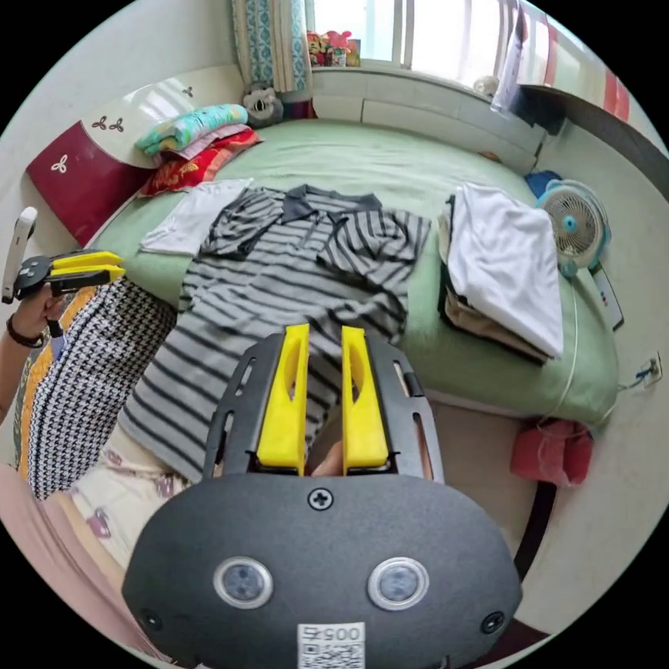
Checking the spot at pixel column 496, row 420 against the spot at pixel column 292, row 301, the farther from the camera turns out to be the spot at pixel column 496, row 420.
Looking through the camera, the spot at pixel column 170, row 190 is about 663 millimetres away.
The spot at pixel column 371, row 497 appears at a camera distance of 45 millimetres.
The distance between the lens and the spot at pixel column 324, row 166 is 654 millimetres.
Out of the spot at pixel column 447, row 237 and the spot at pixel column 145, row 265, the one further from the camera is the spot at pixel column 145, row 265.
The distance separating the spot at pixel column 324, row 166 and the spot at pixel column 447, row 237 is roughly 557 millimetres.
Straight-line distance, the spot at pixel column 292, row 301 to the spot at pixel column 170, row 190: 914 millimetres.
